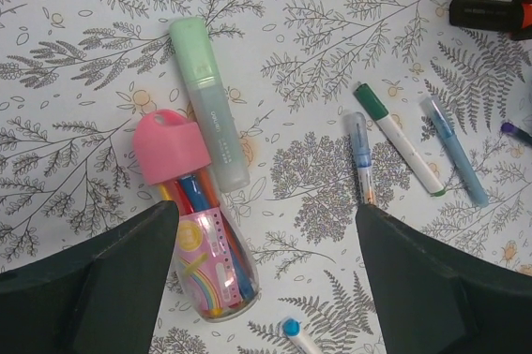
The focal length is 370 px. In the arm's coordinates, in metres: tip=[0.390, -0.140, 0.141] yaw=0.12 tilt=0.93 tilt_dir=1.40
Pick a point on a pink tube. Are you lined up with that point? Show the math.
Pink tube: at (197, 238)
Going straight down, the gripper lands at: (218, 194)
Gap right in the picture ~ -0.014 m
Gap up in the picture ~ -0.025 m
Picture right, in the arm's axes = (cos(yaw), sin(yaw)) = (cos(0.12), sin(0.12)) = (0.993, 0.120)
Picture up, in the arm's axes = (-sin(yaw), cos(yaw)) = (-0.120, 0.993)
Move = gap right * picture right + gap up * picture up = -0.014 * (0.993, 0.120) + (-0.025) * (-0.120, 0.993) = (-0.011, -0.027) m
New position = tip + move = (0.390, -0.140) + (-0.011, -0.027) = (0.379, -0.167) m
Length of the move = sqrt((-0.011)**2 + (-0.027)**2) = 0.029 m
Lined up (within 0.02 m)? 0.029 >= 0.02, so no
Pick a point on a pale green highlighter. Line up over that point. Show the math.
Pale green highlighter: at (209, 107)
Going straight down, the gripper lands at: (218, 194)
Gap right in the picture ~ -0.002 m
Gap up in the picture ~ 0.056 m
Picture right, in the arm's axes = (cos(yaw), sin(yaw)) = (cos(0.12), sin(0.12)) = (0.993, 0.120)
Picture up, in the arm's axes = (-sin(yaw), cos(yaw)) = (-0.120, 0.993)
Move = gap right * picture right + gap up * picture up = -0.002 * (0.993, 0.120) + 0.056 * (-0.120, 0.993) = (-0.009, 0.055) m
New position = tip + move = (0.390, -0.140) + (-0.009, 0.055) = (0.381, -0.085) m
Length of the move = sqrt((-0.009)**2 + 0.055**2) = 0.056 m
Lined up before the move (within 0.02 m)? 0.056 >= 0.02, so no
